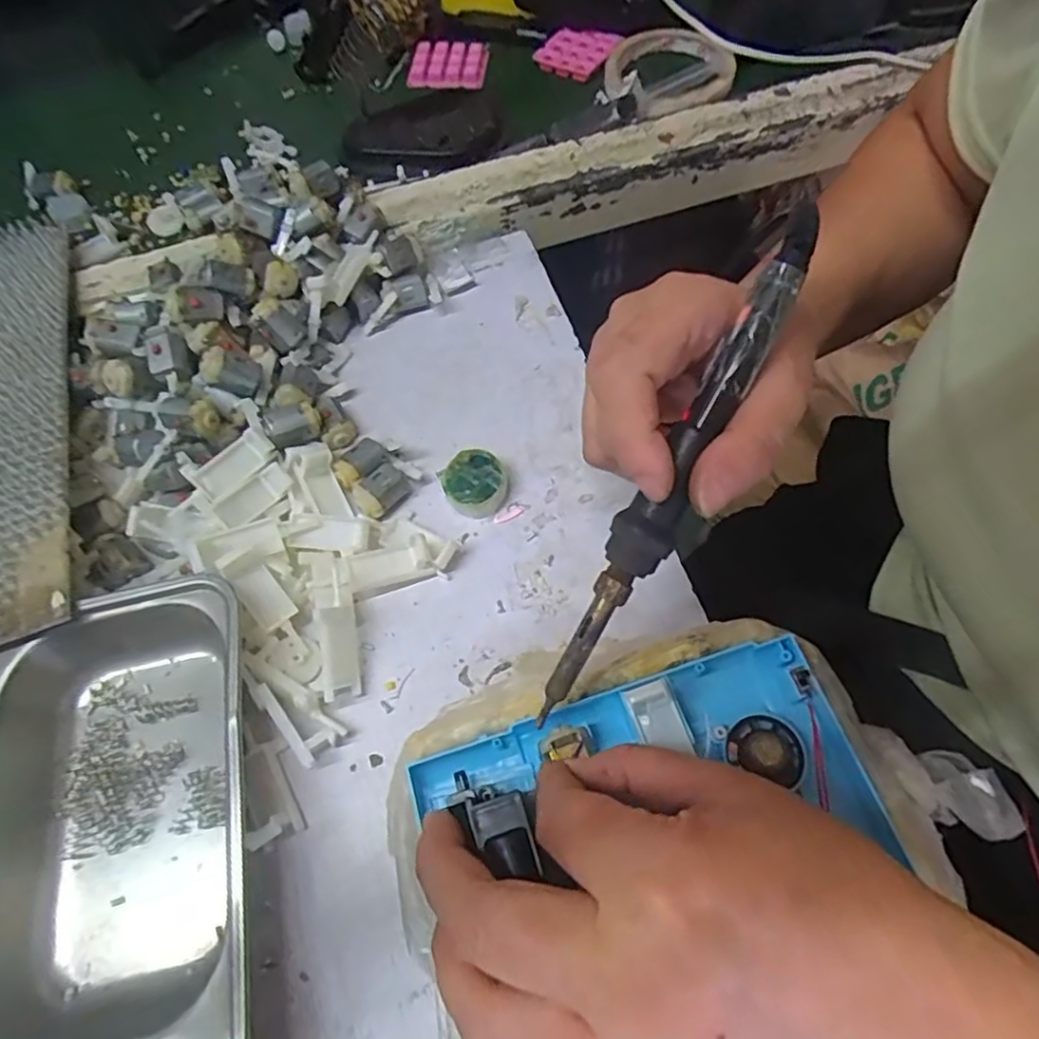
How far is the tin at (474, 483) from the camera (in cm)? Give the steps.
Edges: (474, 448), (474, 519)
Actual span: about 3.7 cm
Apparent span = 519 - 448 = 71 px
Focal length: about 640 px
Depth = focal length * actual span / apparent span = 640 * 3.7 / 71 = 33.4 cm
